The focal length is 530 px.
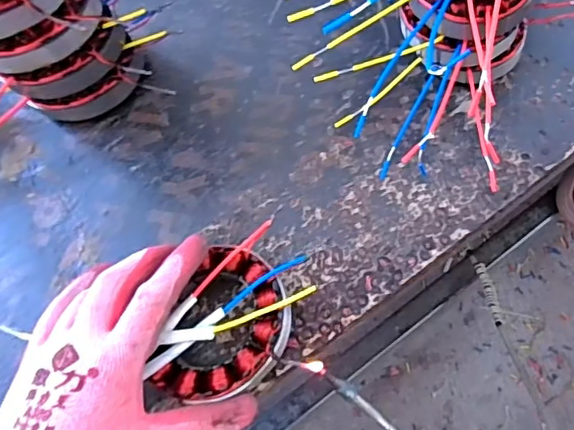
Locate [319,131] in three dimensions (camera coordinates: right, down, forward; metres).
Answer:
(0.026, -0.065, 0.403)

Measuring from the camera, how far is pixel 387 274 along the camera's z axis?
35.7cm

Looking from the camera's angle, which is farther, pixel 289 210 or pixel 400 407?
pixel 400 407

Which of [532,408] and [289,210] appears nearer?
[289,210]

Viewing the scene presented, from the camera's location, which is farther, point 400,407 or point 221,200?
point 400,407

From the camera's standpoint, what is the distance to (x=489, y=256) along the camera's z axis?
28.76 inches

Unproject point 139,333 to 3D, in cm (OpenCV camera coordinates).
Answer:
(-7.0, 5.6, 30.9)

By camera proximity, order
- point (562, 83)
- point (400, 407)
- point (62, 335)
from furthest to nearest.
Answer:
point (400, 407), point (562, 83), point (62, 335)

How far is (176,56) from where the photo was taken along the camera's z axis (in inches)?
17.81

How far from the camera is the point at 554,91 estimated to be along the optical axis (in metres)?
0.37

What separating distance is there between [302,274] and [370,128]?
0.12m

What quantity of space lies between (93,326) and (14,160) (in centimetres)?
19.4

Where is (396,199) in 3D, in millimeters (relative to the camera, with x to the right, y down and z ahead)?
(79, -12, 372)

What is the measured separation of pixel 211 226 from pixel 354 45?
18.2cm

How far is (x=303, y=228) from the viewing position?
381 millimetres

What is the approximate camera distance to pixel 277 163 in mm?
402

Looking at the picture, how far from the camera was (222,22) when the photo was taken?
17.99 inches

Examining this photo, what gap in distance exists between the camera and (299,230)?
38.1 cm

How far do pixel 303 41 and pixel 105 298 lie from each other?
9.46 inches

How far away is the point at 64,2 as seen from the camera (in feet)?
1.17

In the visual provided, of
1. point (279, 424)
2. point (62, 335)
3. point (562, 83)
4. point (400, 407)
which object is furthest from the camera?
point (400, 407)

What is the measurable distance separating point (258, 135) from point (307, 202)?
69 millimetres

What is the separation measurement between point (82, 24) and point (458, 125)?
0.27 m
